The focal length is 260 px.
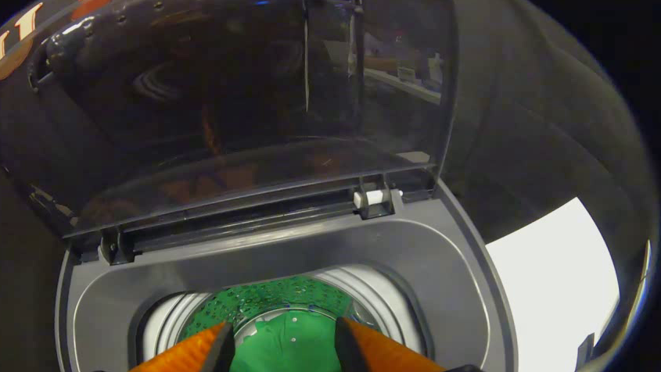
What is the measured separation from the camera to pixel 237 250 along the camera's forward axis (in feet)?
0.571

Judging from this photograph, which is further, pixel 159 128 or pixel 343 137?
pixel 343 137

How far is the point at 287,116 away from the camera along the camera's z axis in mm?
183

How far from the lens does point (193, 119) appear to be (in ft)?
0.521

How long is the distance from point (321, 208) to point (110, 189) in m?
0.184

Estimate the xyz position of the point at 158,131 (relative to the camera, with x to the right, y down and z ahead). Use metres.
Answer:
(-0.120, -0.051, 0.152)

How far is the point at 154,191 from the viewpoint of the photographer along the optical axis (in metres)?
0.172

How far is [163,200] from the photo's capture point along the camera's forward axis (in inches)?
7.04

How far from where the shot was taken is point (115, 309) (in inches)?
5.29

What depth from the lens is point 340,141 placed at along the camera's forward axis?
207 millimetres

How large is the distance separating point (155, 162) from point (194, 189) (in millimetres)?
41

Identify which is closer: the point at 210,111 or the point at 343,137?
the point at 210,111

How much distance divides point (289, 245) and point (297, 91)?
0.430 feet

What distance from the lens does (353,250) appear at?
209 mm

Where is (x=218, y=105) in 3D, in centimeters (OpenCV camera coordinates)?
(-7.4, -6.8, 16.1)

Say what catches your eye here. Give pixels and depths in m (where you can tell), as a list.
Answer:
- small grey top-loading washing machine (464, 263)
- small white hinge pin (375, 199): 0.216 m
- shiny perforated metal drum (277, 302)
- dark tinted transparent plastic lid (245, 84)
- green cloth garment (289, 368)

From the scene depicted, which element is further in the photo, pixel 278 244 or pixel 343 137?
pixel 343 137

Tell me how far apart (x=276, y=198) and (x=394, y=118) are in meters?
0.128
